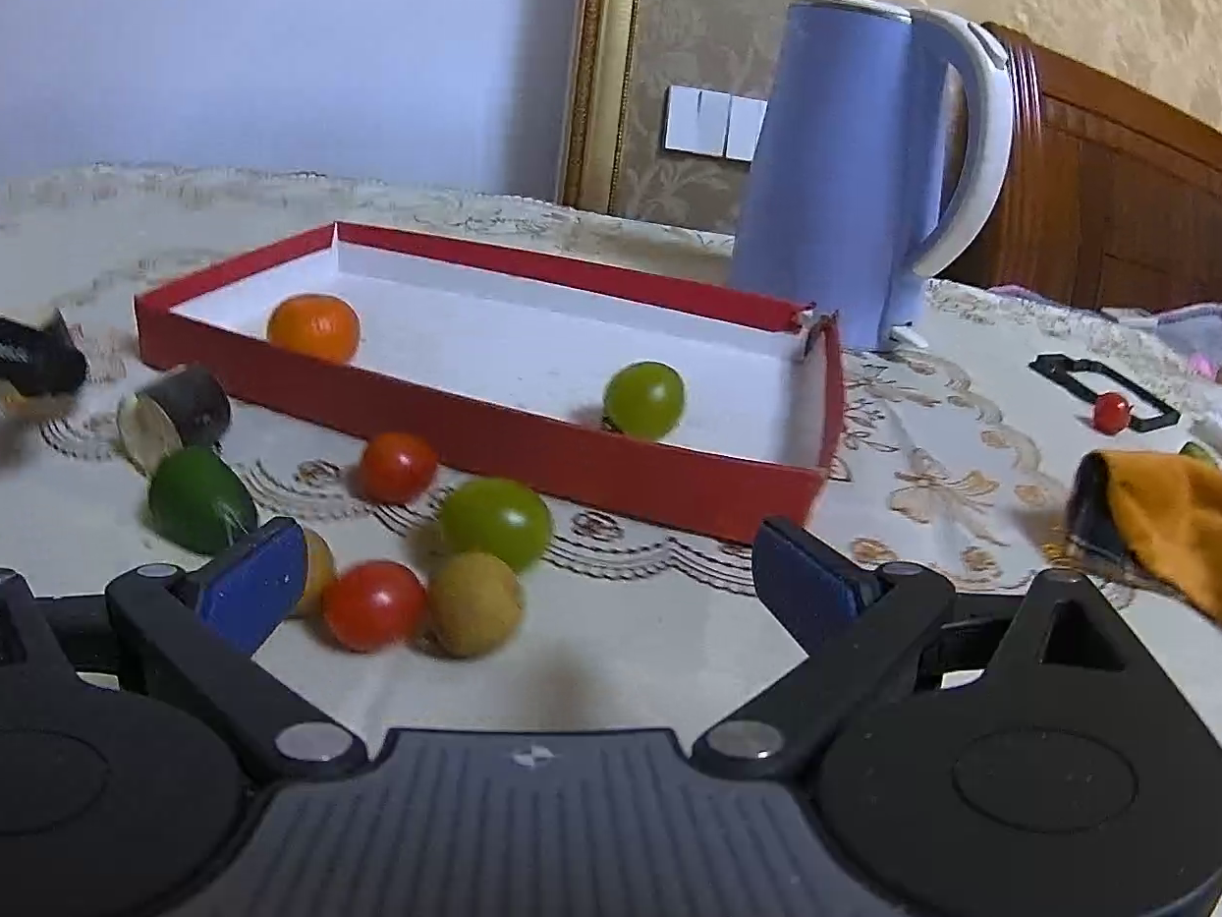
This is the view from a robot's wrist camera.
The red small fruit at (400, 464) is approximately 0.03 m in width.
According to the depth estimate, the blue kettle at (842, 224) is 0.44 m from the camera.
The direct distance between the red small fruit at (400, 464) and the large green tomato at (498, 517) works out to 0.05 m.
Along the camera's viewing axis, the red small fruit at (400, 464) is 0.25 m out.
